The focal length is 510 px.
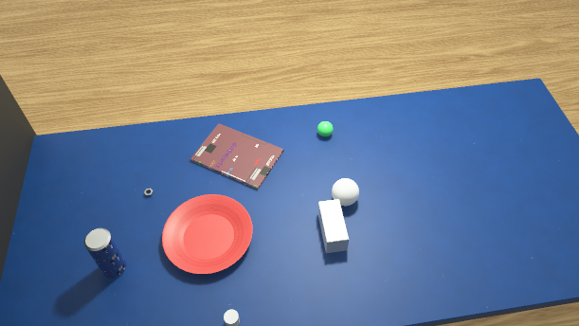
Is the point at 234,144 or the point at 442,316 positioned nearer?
the point at 442,316

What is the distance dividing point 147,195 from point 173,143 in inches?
6.97

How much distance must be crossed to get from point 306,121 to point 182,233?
463 mm

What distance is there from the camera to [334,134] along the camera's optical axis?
1395mm

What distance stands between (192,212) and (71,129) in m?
1.472

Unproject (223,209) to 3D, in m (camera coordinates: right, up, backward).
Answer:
(-0.160, -0.113, -1.241)

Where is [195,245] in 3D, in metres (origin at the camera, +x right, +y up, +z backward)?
(-0.216, -0.191, -1.190)

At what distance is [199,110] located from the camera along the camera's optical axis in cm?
250.3

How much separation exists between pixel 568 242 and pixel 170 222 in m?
0.932

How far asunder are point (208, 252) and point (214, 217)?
92 millimetres

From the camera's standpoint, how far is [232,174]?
4.275ft

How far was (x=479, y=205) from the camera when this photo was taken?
1.251 meters

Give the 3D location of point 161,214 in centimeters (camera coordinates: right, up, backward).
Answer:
(-31.0, -12.4, -124.7)

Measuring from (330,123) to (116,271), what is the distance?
25.23 inches

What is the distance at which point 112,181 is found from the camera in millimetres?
1308

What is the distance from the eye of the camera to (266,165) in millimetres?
1320

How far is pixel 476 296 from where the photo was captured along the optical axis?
3.649 ft

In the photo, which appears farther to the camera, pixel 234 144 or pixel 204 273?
pixel 234 144

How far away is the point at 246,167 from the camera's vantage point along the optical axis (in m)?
1.317

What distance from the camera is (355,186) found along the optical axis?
4.004 ft
